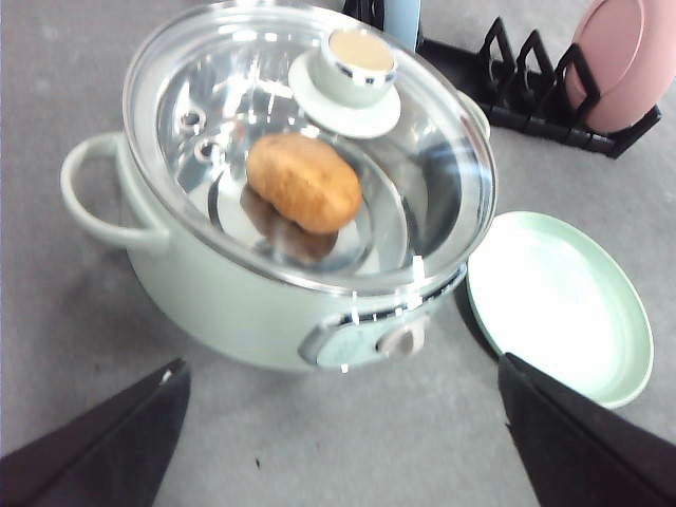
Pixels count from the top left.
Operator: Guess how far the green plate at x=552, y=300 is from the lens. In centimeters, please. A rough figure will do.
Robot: Around 50cm
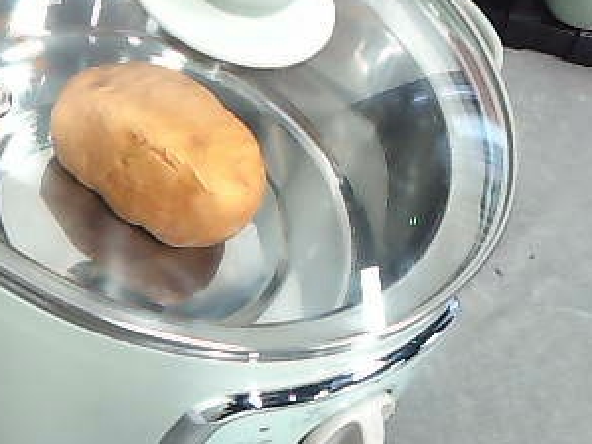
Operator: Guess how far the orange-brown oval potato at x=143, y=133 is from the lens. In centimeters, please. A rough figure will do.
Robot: Around 34cm
